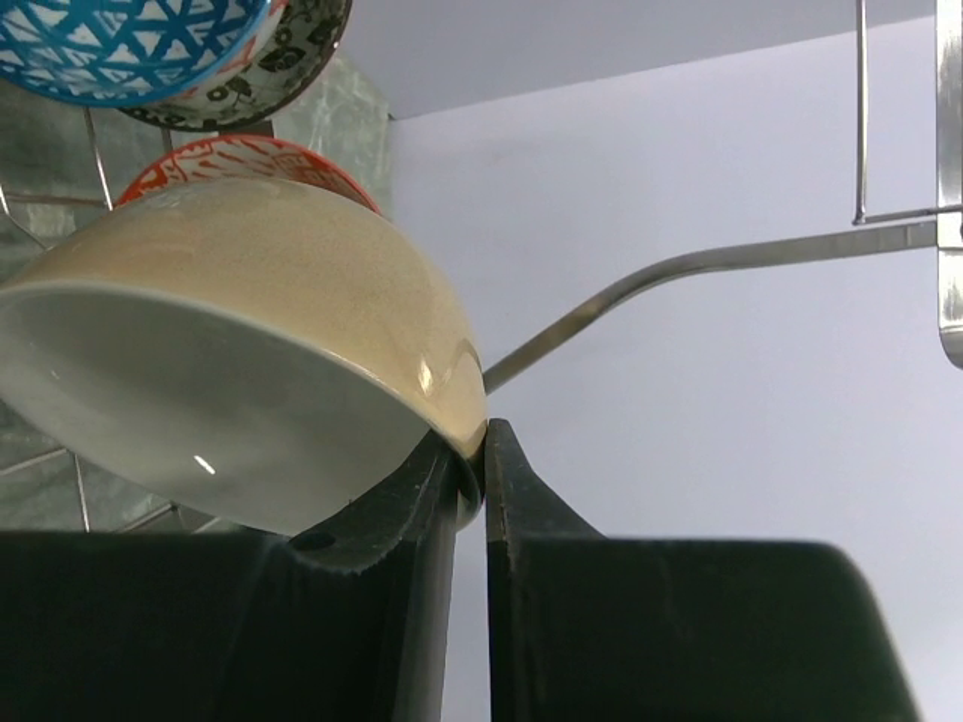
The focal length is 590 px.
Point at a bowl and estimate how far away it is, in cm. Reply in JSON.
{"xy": [238, 342], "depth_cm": 17.2}
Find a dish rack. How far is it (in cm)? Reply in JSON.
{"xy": [930, 226], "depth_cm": 21.4}
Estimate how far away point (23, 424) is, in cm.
22.5
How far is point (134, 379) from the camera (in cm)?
16.3
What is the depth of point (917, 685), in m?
0.47
